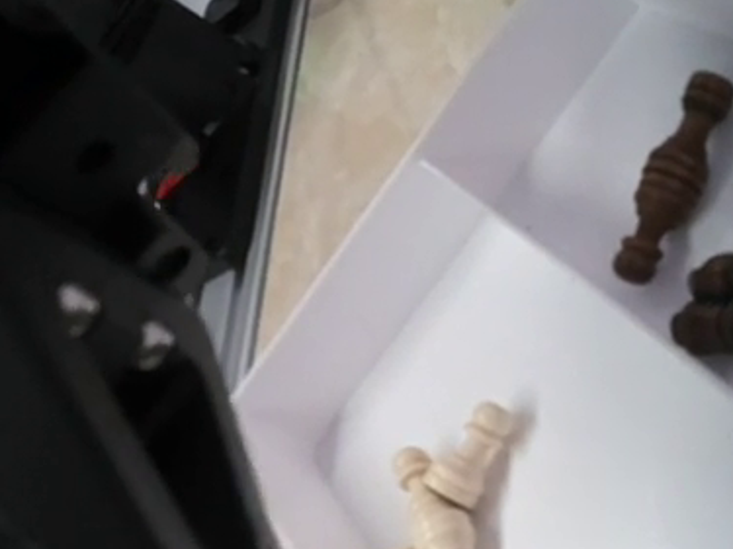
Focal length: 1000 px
Need to know how much deeper the surface at (x=333, y=288) is than the surface at (x=677, y=381). Round it.
~7cm

Distance of the surface at (x=139, y=495) from the lens? Round it.
~9cm

Tell me the distance between the camera and the surface at (x=38, y=26). Round it.
~11cm

Need the closer of the surface at (x=77, y=467) and the surface at (x=339, y=114) to the camera.
the surface at (x=77, y=467)

